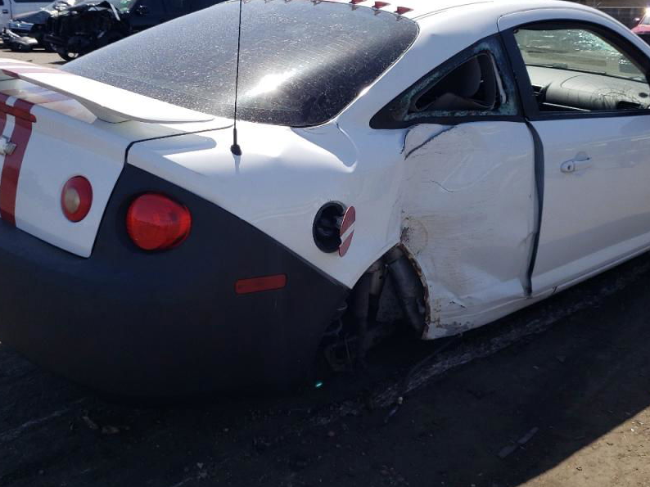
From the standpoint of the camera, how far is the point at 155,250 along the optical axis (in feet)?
7.66

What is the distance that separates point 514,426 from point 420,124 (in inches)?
48.3

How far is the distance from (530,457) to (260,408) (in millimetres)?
1024

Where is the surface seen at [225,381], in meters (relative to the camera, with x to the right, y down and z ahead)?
(-0.31, 0.43, 2.51)

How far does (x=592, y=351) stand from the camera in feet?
12.5

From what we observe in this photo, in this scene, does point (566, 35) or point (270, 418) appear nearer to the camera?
point (270, 418)

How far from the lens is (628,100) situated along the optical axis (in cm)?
426

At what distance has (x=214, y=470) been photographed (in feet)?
9.03

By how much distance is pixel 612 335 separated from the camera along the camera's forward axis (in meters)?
3.98

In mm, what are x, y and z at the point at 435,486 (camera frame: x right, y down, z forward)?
(375, 824, 2745)

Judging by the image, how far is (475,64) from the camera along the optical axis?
325cm

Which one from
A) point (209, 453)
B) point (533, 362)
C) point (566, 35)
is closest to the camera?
point (209, 453)

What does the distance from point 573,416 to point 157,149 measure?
1988 mm

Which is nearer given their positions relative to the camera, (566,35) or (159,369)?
(159,369)

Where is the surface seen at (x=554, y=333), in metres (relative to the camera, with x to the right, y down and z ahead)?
(1.12, 0.44, 3.97)

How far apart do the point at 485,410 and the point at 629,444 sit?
54 cm

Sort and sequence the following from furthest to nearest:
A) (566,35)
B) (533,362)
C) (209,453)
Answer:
(566,35), (533,362), (209,453)

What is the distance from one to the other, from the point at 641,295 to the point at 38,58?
1915cm

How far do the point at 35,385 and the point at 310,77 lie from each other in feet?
5.45

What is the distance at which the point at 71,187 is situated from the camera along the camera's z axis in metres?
2.44

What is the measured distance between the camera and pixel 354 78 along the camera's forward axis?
2877 millimetres

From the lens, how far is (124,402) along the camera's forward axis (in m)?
2.59

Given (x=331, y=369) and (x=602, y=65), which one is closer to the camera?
(x=331, y=369)
